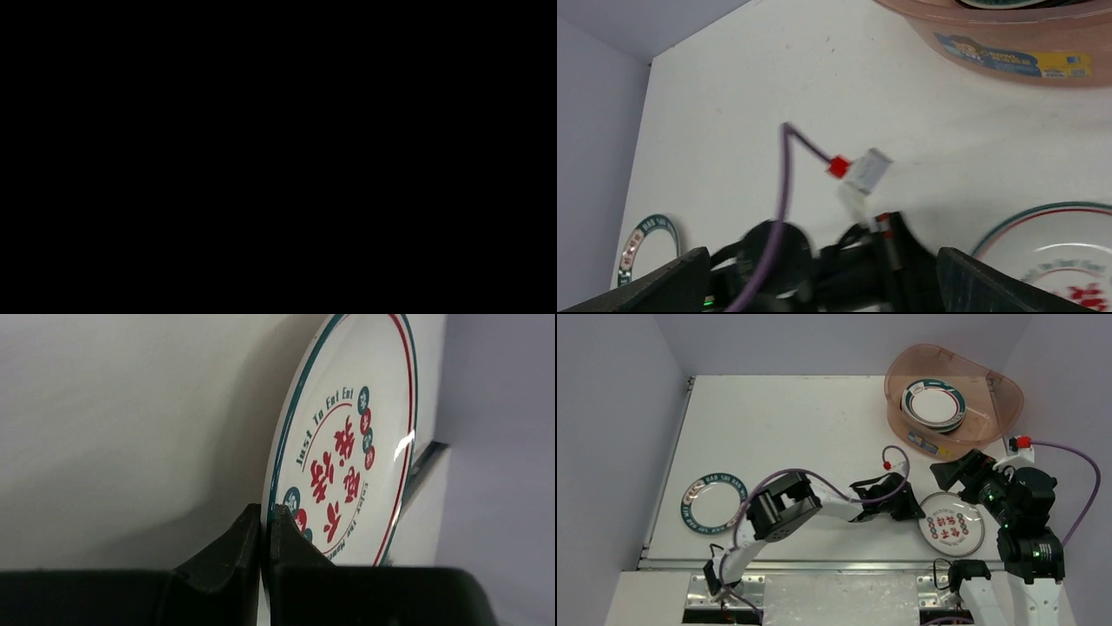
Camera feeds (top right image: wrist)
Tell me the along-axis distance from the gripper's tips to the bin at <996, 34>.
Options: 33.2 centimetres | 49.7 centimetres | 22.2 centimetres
22.2 centimetres
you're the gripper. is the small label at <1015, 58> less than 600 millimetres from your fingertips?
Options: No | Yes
Yes
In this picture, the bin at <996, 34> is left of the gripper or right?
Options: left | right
right
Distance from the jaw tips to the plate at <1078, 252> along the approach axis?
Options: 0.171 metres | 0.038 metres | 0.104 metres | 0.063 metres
0.104 metres
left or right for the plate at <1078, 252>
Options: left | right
right
